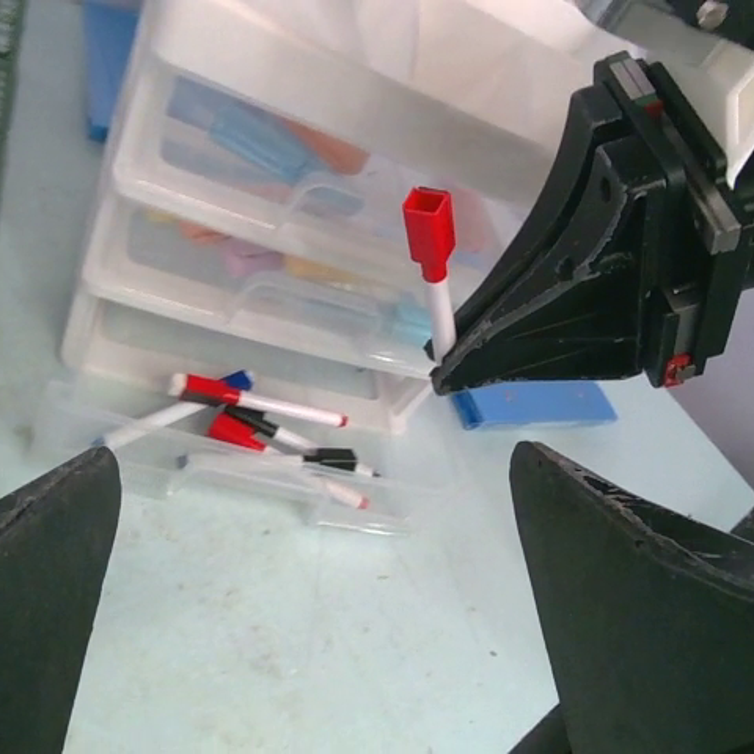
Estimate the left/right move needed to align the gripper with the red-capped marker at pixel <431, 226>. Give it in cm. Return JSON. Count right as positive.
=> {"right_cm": 3.8}
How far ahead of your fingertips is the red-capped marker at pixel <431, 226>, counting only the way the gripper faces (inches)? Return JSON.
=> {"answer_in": 3.7}
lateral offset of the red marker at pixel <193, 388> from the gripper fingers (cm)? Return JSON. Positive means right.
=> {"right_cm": -6.9}
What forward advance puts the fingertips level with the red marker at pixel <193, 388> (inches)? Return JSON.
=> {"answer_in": 6.2}
